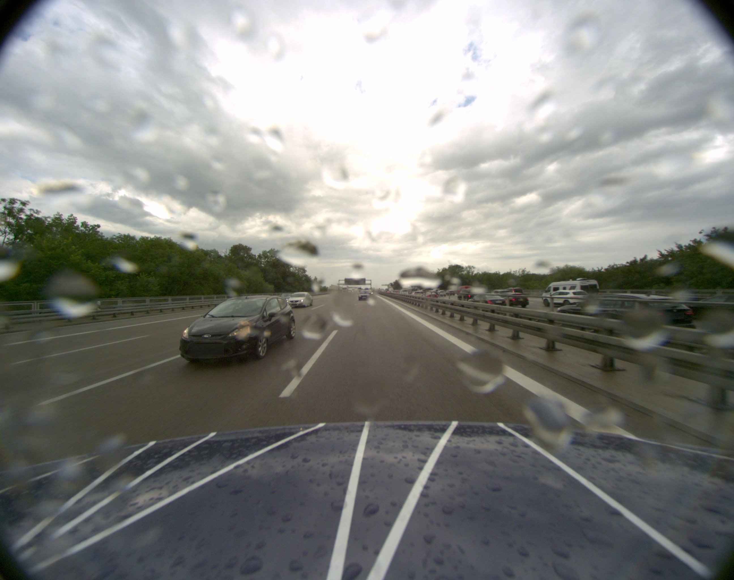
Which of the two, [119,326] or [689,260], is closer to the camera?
[119,326]

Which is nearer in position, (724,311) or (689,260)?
(724,311)

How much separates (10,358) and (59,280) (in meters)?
18.4

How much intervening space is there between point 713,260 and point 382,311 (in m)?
41.5

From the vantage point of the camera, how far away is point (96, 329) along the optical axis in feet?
42.5

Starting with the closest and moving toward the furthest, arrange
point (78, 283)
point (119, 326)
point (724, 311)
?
point (724, 311) < point (119, 326) < point (78, 283)

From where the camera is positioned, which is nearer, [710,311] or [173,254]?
[710,311]

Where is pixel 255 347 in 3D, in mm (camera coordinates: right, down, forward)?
(-2467, 1188, 5612)

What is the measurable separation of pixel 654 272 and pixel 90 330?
63.2 metres

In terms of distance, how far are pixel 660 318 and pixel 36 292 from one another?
113 ft

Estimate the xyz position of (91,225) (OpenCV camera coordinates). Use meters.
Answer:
(-40.58, -9.85, 37.82)

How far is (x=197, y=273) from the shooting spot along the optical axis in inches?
1286

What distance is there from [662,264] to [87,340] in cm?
6680

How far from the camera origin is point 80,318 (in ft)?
54.7

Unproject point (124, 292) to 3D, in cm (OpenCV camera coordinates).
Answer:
(-2175, 0, 2299)

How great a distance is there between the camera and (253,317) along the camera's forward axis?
7596mm

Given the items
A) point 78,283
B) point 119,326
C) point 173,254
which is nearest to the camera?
point 119,326

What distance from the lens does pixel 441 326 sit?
10.4 meters

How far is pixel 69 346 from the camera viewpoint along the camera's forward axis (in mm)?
8921

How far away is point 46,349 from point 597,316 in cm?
2044

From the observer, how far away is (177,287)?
3118cm

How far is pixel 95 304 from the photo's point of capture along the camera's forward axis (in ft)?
64.6

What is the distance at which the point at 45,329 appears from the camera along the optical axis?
528 inches
